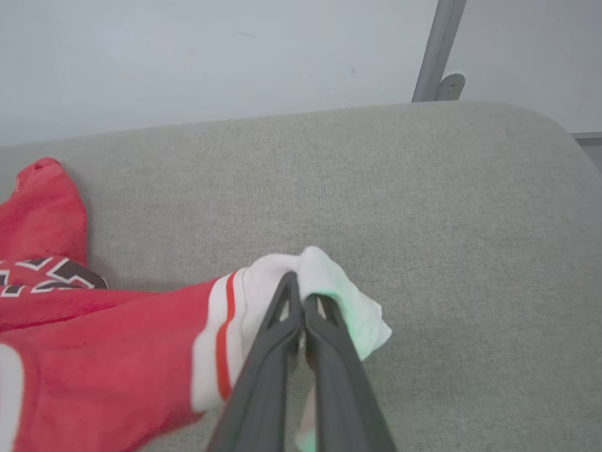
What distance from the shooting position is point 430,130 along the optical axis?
0.324m

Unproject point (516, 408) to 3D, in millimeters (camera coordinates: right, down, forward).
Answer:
(137, 117, 196)

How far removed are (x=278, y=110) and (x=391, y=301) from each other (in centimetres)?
38.6

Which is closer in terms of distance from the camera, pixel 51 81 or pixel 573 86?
pixel 51 81

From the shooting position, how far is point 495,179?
290 millimetres

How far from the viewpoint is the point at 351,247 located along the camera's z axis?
25.0cm

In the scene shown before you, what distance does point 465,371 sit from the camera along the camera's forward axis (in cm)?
20.6

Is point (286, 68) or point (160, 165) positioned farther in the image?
point (286, 68)

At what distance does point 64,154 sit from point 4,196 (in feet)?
0.230

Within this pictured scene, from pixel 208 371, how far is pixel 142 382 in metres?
0.035

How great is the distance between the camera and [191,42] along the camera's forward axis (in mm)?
408

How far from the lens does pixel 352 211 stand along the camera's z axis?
268mm

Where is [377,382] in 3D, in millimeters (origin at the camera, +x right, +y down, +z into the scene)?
(50, 101, 202)

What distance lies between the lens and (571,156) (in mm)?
312

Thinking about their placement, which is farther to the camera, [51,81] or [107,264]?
[51,81]

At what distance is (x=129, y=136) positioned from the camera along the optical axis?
13.20 inches

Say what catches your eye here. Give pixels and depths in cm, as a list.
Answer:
- pale wall [145, 63]: 42.6 cm

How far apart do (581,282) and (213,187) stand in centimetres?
31.3
